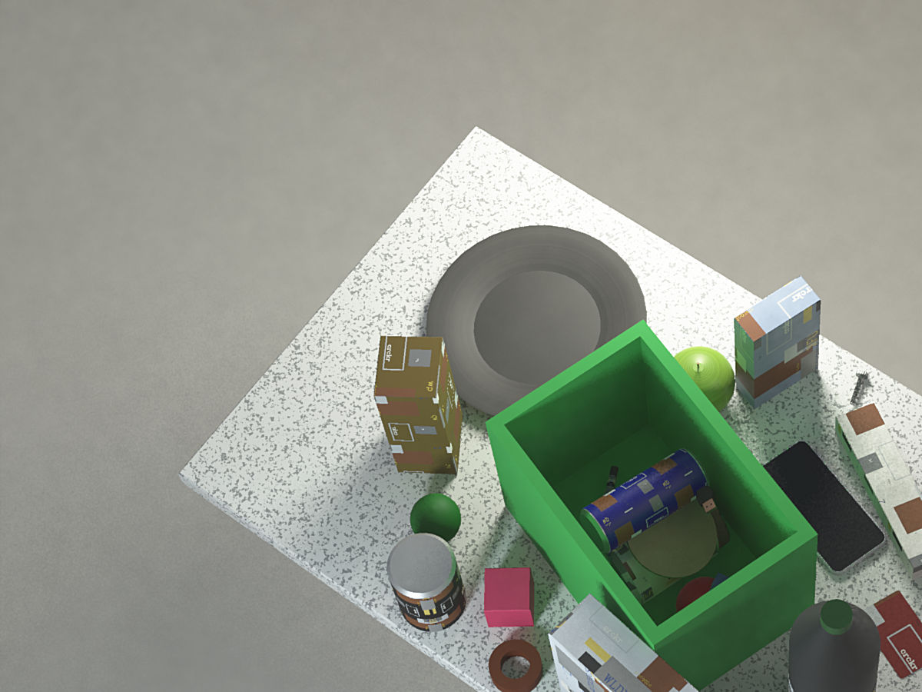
1. Next, the distance between the box at (x=419, y=404) and the plate at (x=529, y=310). (in metres) Leave out the unit.
0.29
2. the depth at the box at (x=419, y=404)? (in metres) Leave out the unit.
2.67
3. The plate at (x=529, y=310) is how far from the camera? (in metres) Leave out the unit.
2.90
4. which one is more distant the point at (x=171, y=0) or the bolt at (x=858, y=384)
point at (x=171, y=0)
5. From where this photo was taken, how far away is the point at (x=611, y=447)? (in metres) Leave out the unit.
2.81
